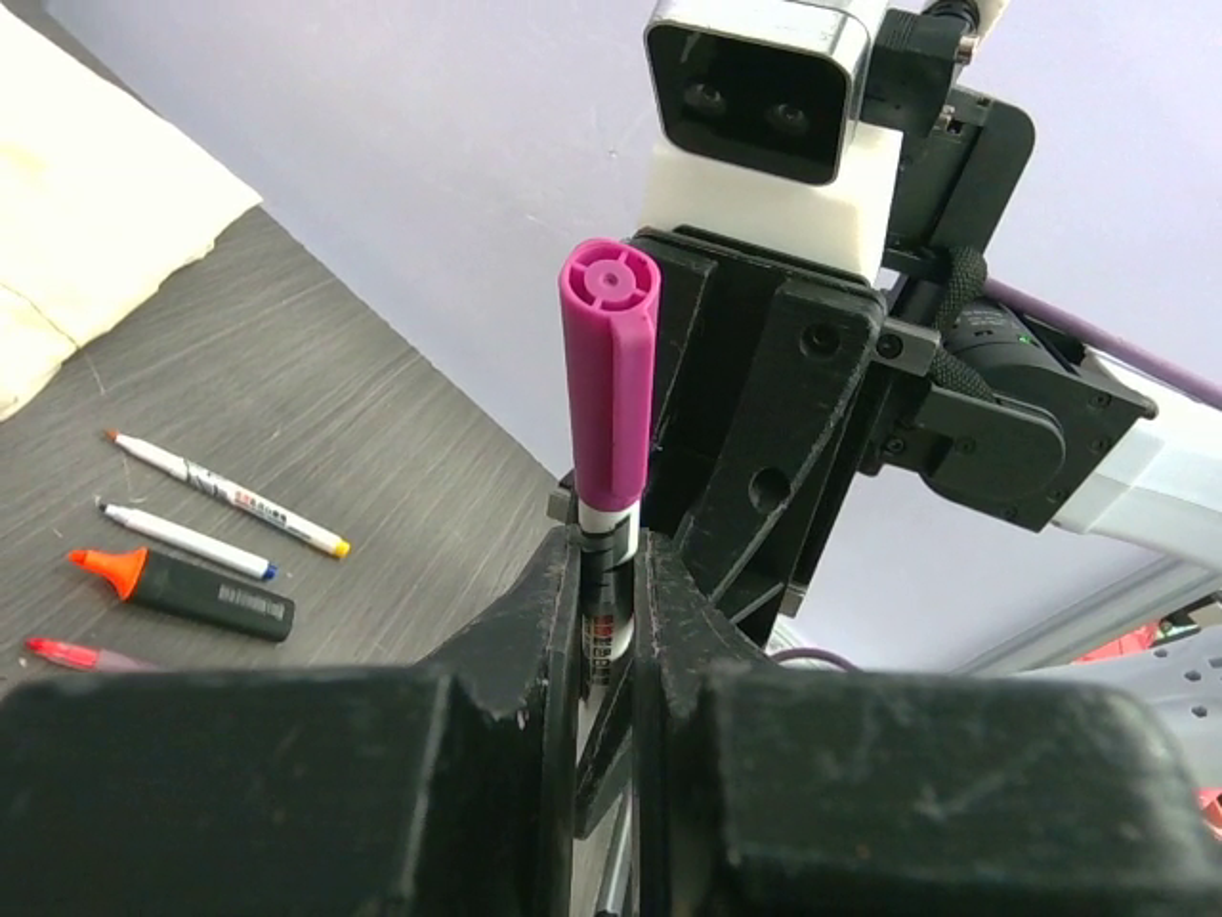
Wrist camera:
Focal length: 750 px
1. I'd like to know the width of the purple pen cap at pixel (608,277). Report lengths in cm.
About 1.1 centimetres.
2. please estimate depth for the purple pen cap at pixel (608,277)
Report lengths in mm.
About 89 millimetres.
